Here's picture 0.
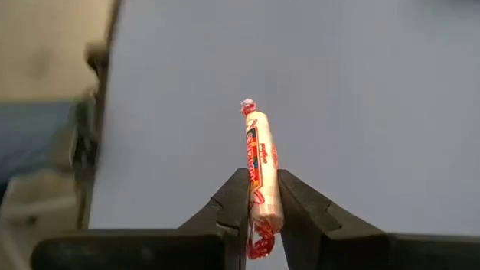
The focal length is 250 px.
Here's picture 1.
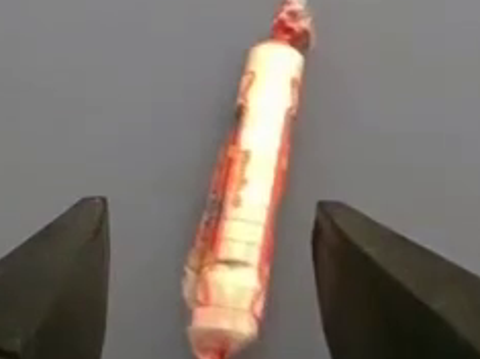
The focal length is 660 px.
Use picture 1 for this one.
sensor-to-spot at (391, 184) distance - 15 cm.
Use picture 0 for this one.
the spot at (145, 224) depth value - 28 cm.
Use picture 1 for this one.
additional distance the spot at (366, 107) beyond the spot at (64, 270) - 8 cm.
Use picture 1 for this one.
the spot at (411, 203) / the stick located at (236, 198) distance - 4 cm.
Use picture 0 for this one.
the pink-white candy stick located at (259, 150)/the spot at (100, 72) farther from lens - The spot at (100, 72).
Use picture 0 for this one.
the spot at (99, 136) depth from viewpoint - 31 cm.
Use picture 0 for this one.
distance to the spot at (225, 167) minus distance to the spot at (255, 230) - 22 cm.
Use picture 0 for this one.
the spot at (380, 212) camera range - 28 cm.
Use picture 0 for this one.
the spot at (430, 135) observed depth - 32 cm.
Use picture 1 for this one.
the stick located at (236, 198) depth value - 13 cm.
